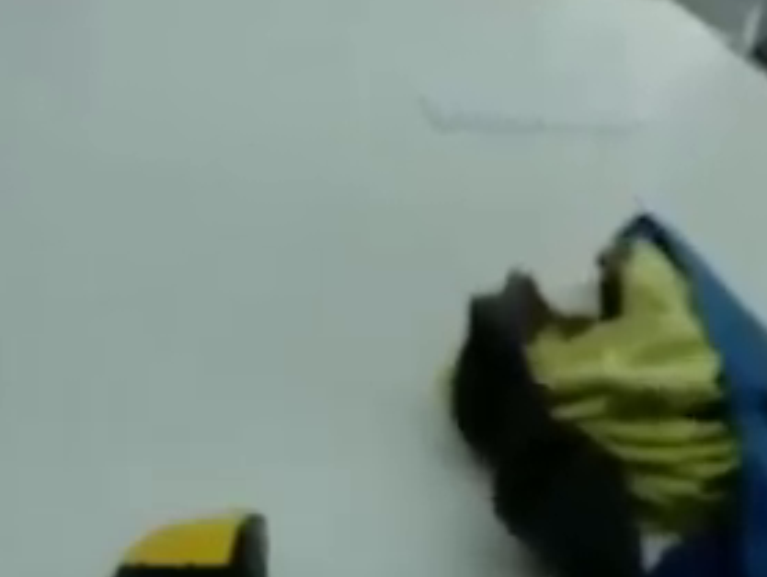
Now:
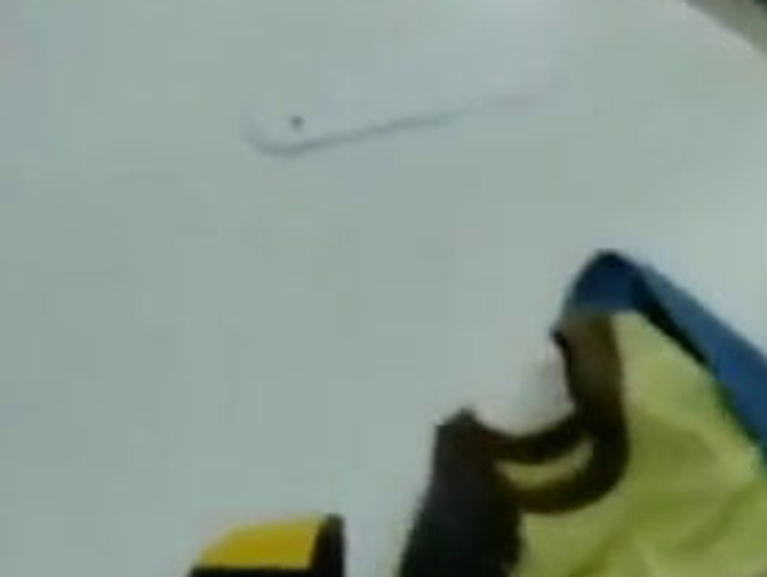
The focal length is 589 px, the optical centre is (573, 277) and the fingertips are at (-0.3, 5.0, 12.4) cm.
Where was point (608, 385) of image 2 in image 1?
[618, 272]
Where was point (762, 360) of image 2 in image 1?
[733, 298]
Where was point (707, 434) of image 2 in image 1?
[669, 304]
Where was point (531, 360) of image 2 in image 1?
[582, 279]
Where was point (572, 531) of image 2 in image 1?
[569, 348]
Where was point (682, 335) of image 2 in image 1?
[677, 261]
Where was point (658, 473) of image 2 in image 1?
[631, 316]
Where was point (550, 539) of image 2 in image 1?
[557, 344]
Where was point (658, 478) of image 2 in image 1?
[631, 320]
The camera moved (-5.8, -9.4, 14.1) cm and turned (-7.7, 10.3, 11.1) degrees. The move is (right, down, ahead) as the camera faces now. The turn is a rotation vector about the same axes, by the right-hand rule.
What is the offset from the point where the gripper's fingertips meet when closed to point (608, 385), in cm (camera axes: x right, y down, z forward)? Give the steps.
Same point in image 1: (618, 272)
Lens distortion: small
Without the rotation = (618, 272) rotated by (7.7, -10.3, -11.1) degrees = (503, 194)
Disparity in y = 194 − 385 = -191 px
Pixels from centre = 194 − 277 = -83 px
Depth = (focal length × move down − pixels from centre × move ahead) / disparity = (589 × (-9.4) − (-83) × 14.1) / (-191) = (-5536.6 − (-1170.3)) / (-191) = -4366.3 / (-191) = 22.9 cm
Right of the camera = (x − centre x) × depth / focal length = (608 − 573) × 22.9 / 589 = 1.4 cm
Down from the camera = (y − centre y) × depth / focal length = (385 − 277) × 22.9 / 589 = 4.2 cm
Offset = (right, down, depth) − fingertips = (1.4, 4.2, 22.9) − (-0.3, 5.0, 12.4) = (1.7, -0.8, 10.5) cm
Between the fingers? no
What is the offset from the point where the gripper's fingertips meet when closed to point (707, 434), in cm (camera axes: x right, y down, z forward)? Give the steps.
Same point in image 1: (669, 304)
Lens distortion: small
Without the rotation = (669, 304) rotated by (7.7, -10.3, -11.1) degrees = (559, 216)
Disparity in y = 216 − 434 = -218 px
Pixels from centre = 216 − 277 = -61 px
Depth = (focal length × move down − pixels from centre × move ahead) / disparity = (589 × (-9.4) − (-61) × 14.1) / (-218) = (-5536.6 − (-860.1)) / (-218) = -4676.5 / (-218) = 21.5 cm
Right of the camera ≈ 5.1 cm
Down from the camera ≈ 6.0 cm
Offset = (right, down, depth) − fingertips = (5.1, 6.0, 21.5) − (-0.3, 5.0, 12.4) = (5.4, 1.0, 9.1) cm
Between the fingers? no
